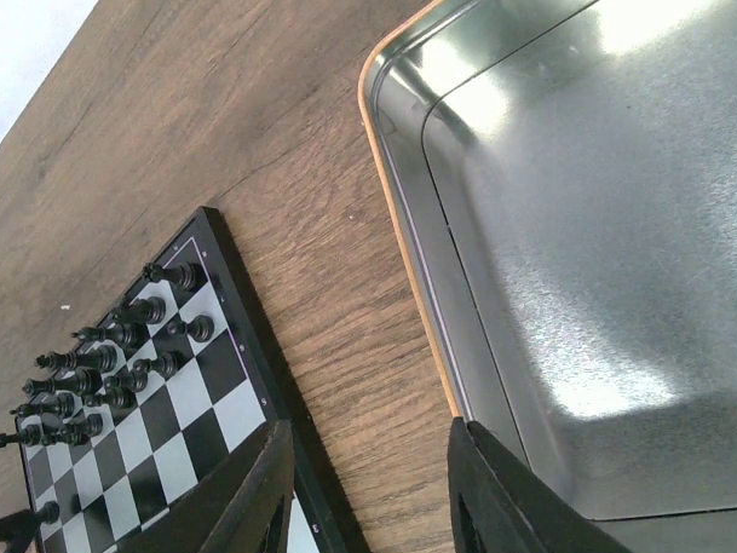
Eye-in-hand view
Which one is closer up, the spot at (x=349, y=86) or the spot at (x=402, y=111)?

spot at (x=402, y=111)

